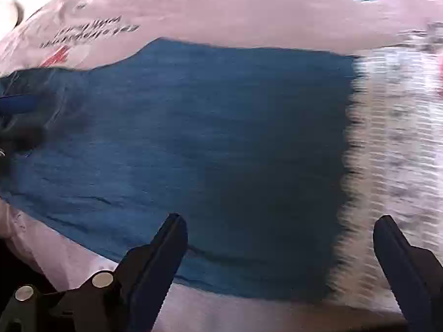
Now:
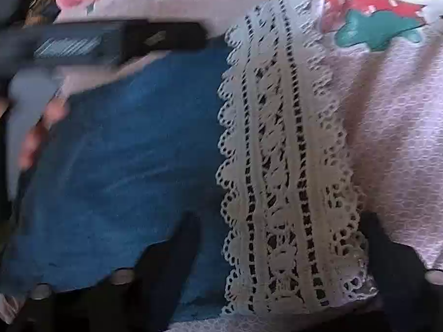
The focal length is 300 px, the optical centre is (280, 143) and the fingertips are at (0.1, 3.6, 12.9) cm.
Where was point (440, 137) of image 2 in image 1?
out of view
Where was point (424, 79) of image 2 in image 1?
out of view
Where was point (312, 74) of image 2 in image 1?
[441, 135]
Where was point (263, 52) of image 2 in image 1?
[398, 96]
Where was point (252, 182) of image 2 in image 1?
[382, 202]
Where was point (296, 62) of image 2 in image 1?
[430, 119]
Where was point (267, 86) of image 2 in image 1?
[404, 128]
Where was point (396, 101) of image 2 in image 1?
out of view
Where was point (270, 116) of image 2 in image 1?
[409, 156]
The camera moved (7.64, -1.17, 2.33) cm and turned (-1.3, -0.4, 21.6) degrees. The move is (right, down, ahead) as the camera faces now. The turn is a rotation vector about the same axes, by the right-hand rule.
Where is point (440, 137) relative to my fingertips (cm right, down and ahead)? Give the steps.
In image 1: out of view, so can't triangulate
Depth ≈ 12.4 cm
Right of the camera ≈ 7.4 cm
Down from the camera ≈ -0.3 cm
From the fingertips = (right, down, depth) − fingertips = (7.4, -0.3, 12.4) − (0.1, 3.6, 12.9) = (7.3, -3.9, -0.5) cm
Would the fingertips close on that exact spot? no
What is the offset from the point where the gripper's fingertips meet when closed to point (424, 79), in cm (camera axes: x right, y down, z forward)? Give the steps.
In image 1: out of view, so can't triangulate
Depth ≈ 13.2 cm
Right of the camera ≈ 7.1 cm
Down from the camera ≈ -3.1 cm
From the fingertips = (right, down, depth) − fingertips = (7.1, -3.1, 13.2) − (0.1, 3.6, 12.9) = (7.0, -6.7, 0.3) cm
Would the fingertips close on that exact spot? no
